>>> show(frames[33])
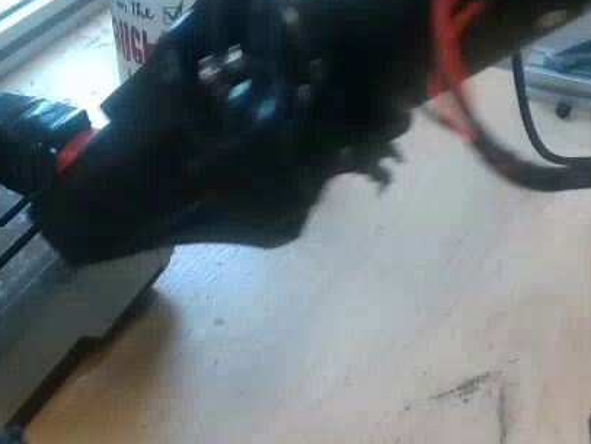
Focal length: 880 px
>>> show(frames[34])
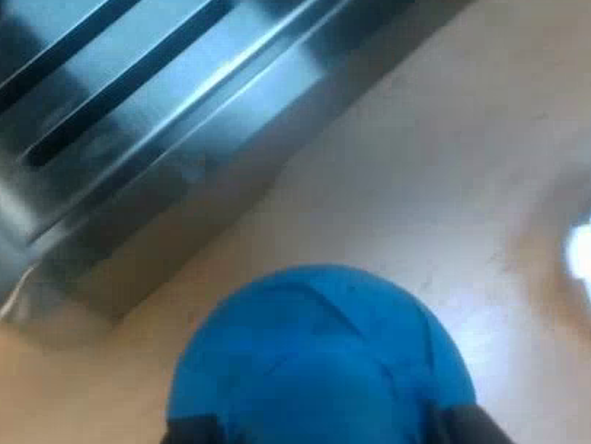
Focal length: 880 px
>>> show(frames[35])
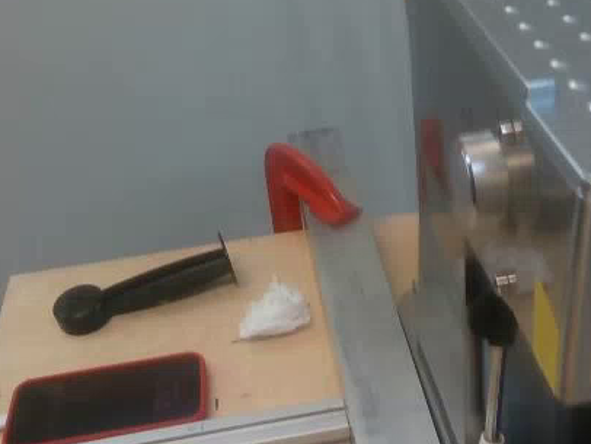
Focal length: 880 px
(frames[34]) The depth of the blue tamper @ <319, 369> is 12 cm.
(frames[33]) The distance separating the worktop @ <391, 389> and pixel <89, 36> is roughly 39 cm.
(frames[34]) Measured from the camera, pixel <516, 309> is 27 cm away.
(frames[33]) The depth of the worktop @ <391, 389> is 40 cm.
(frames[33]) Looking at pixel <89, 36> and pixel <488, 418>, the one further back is pixel <89, 36>.
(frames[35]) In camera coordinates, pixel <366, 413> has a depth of 56 cm.
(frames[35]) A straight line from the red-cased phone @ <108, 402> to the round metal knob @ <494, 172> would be 41 cm long.
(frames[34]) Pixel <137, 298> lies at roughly 25 cm from the camera.
